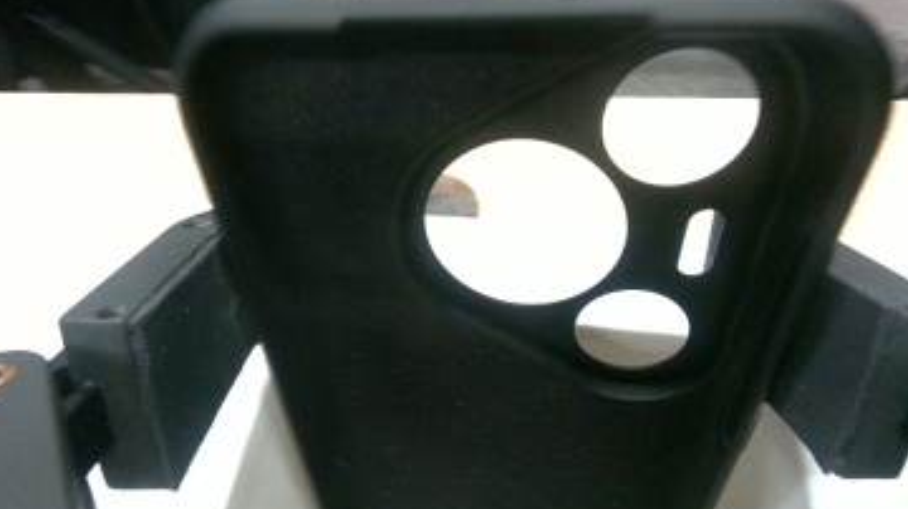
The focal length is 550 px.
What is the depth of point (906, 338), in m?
0.066
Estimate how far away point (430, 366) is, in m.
0.085
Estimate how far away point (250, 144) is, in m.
0.070
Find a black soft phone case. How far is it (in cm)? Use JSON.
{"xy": [483, 439], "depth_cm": 9.1}
